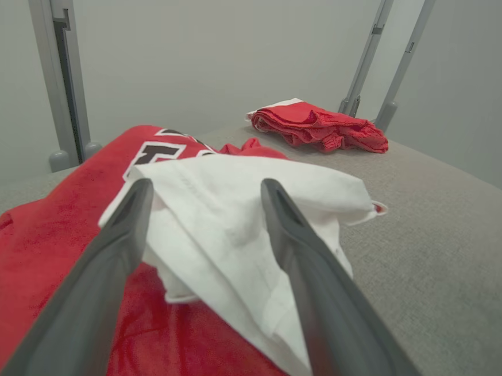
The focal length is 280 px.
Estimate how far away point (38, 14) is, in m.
0.443
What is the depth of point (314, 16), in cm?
81.4
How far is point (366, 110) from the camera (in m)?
1.168
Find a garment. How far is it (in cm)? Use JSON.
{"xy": [316, 126], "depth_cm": 36.3}
